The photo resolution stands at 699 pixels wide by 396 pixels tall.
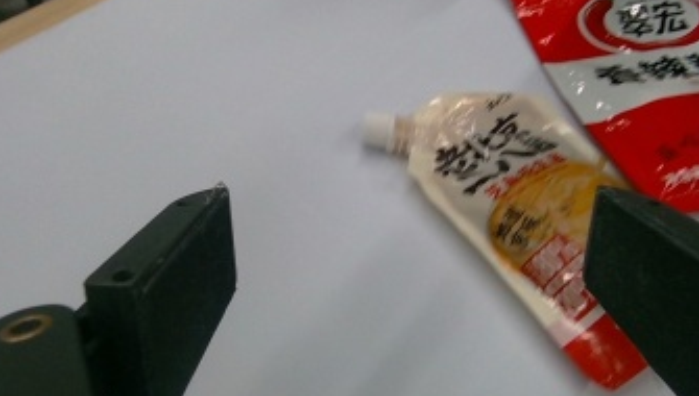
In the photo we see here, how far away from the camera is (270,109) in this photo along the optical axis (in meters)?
0.274

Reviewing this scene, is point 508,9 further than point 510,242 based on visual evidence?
Yes

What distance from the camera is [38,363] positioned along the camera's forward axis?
0.056 metres

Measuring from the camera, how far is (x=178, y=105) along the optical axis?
28.4 cm

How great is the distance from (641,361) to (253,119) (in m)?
0.222

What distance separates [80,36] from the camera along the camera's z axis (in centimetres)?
33.9

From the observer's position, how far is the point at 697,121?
21.2 cm

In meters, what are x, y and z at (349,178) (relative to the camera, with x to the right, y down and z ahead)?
(0.000, -0.010, 0.237)

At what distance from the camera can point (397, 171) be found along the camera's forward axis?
23.7cm

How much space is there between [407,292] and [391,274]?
0.038 ft

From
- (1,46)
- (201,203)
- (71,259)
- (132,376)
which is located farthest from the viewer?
(1,46)

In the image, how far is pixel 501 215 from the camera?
0.199m

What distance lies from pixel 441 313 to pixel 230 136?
15.5 cm

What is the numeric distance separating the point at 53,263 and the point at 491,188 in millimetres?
214

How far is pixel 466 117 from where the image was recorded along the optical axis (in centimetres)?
24.5

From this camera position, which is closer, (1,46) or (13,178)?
(13,178)

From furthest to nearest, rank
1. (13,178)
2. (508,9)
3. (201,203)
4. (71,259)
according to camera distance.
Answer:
1. (508,9)
2. (13,178)
3. (71,259)
4. (201,203)

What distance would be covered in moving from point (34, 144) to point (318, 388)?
229mm

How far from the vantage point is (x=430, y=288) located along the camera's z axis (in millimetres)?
198

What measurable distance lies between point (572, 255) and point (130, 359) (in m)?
0.165

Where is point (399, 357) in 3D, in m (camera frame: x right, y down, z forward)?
(0.020, 0.064, 0.182)

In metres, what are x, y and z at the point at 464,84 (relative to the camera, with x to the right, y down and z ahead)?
(0.070, -0.069, 0.270)

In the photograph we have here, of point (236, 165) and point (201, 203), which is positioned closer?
point (201, 203)
